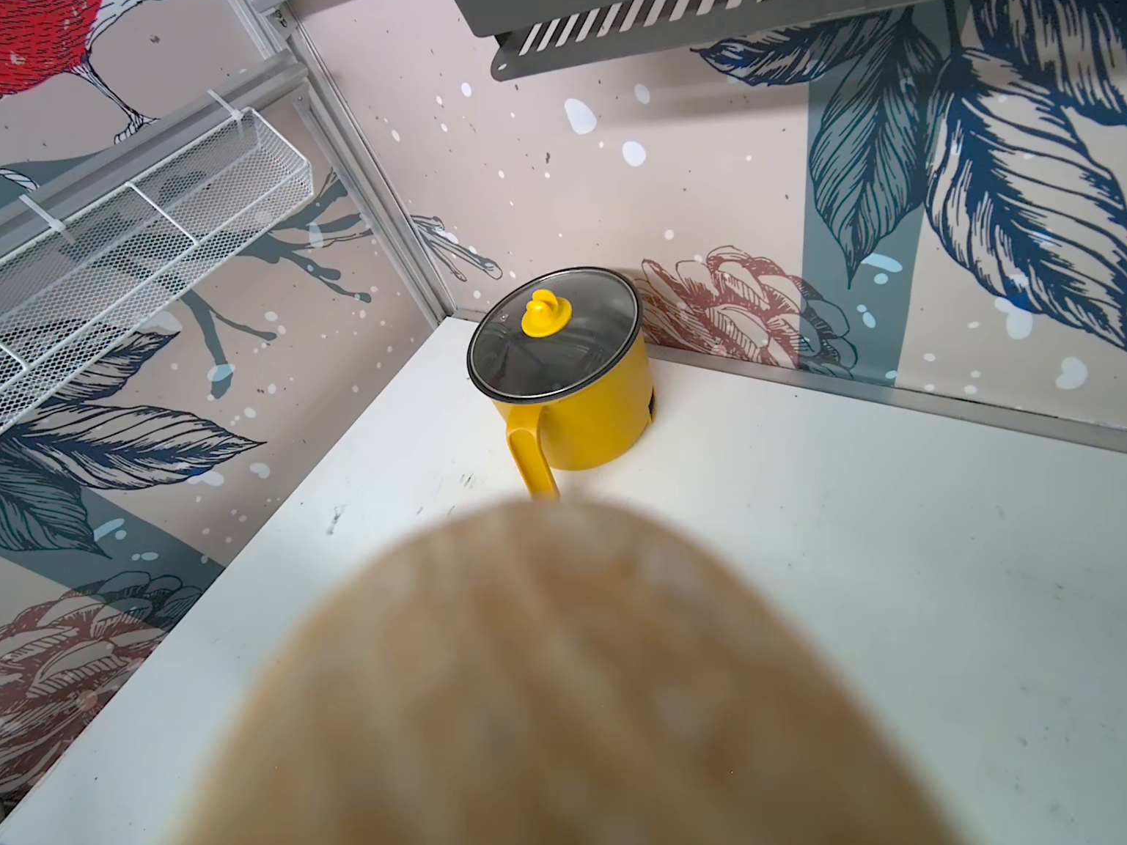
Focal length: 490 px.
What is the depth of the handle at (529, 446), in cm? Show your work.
Physical span ~ 8.7 cm
Opposite edges: (522, 405), (538, 499)
Span in the image = sqrt((538 - 522)**2 + (499 - 405)**2) = 95 px
Depth = focal length * physical span / span in the image = 490 * 8.7 / 95 = 44.9 cm
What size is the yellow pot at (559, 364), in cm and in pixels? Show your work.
Physical span ~ 18.8 cm
Opposite edges: (527, 283), (616, 456)
Span in the image = sqrt((616 - 527)**2 + (456 - 283)**2) = 195 px
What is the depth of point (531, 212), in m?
0.59
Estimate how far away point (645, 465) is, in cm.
48.7
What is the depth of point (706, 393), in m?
0.52
